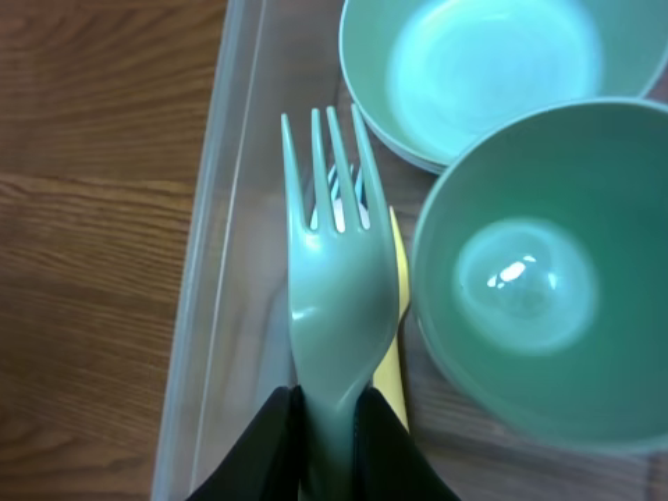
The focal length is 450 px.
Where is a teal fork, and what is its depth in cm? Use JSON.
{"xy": [343, 262], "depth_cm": 9.9}
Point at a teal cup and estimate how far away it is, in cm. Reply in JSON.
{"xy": [593, 245], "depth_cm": 15.1}
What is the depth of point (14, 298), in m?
0.307
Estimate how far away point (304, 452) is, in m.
0.086
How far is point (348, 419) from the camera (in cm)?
8.8
